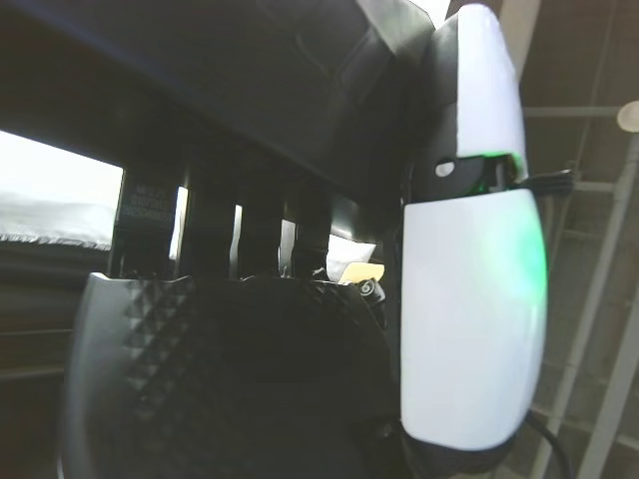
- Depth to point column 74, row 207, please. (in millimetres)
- 324 mm
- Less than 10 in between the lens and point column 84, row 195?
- no
